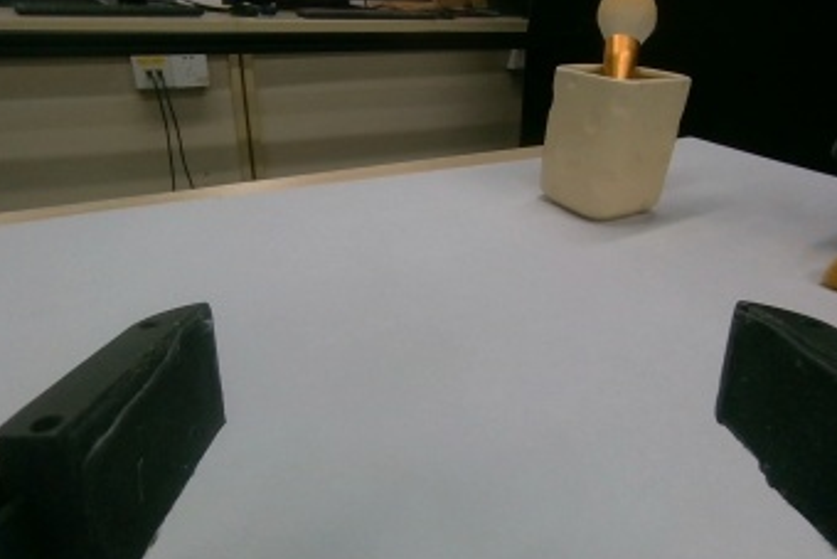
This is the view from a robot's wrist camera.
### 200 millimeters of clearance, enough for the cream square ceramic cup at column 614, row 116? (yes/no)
yes

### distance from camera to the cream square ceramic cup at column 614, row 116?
Estimated at 0.385 meters.

